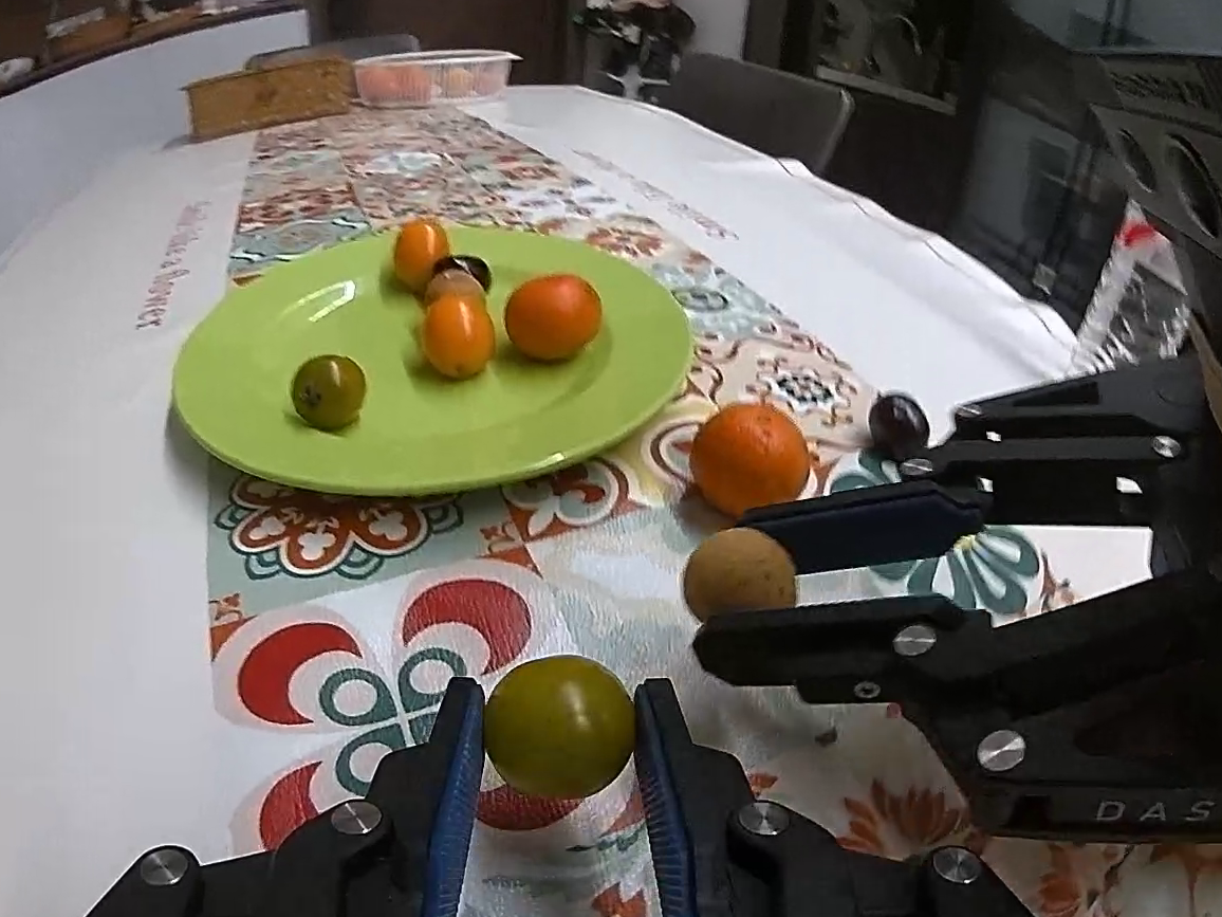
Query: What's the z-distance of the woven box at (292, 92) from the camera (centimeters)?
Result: Around 74.8 centimeters.
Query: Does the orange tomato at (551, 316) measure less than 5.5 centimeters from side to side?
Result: Yes.
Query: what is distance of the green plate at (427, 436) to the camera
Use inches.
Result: Roughly 8.9 inches from the viewpoint.
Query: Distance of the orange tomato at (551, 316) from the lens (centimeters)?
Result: Estimated at 24.5 centimeters.
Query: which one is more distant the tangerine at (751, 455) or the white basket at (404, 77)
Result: The white basket, by depth.
